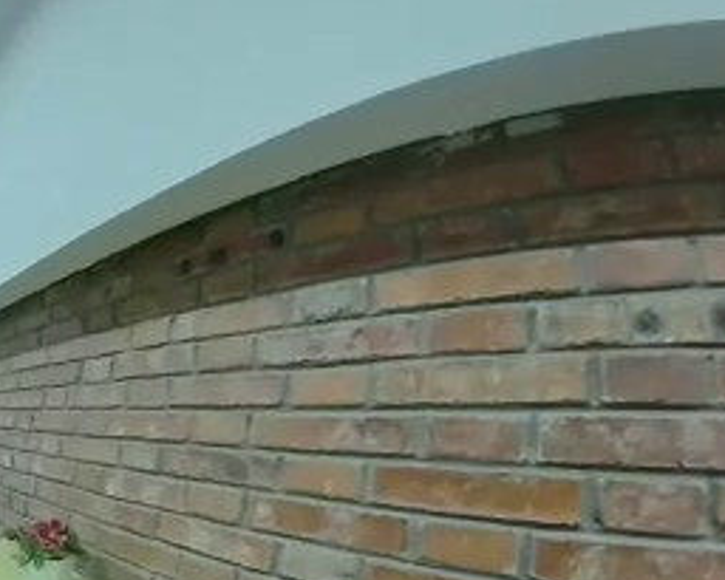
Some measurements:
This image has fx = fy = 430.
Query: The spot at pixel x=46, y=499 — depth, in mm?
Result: Estimated at 716 mm.
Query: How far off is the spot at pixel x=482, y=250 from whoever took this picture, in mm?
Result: That's 542 mm.
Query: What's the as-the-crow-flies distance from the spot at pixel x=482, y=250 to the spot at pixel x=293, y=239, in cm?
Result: Straight line: 26.4 cm.
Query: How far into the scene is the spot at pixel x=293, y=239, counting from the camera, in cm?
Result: Its depth is about 65.4 cm.
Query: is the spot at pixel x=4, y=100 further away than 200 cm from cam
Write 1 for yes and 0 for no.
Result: 0
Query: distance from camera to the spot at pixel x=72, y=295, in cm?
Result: The spot at pixel x=72, y=295 sits about 88.4 cm away.
